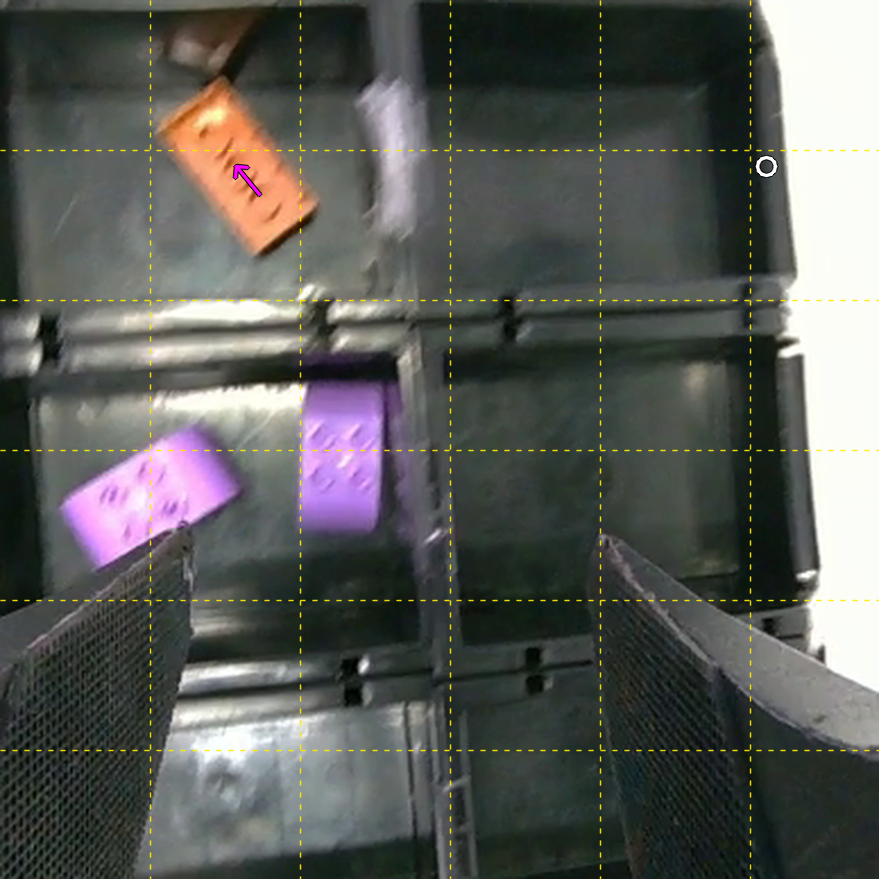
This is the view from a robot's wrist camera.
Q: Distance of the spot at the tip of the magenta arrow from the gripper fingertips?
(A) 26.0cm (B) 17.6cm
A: A
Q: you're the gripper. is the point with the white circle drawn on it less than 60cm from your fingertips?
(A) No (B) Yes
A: B
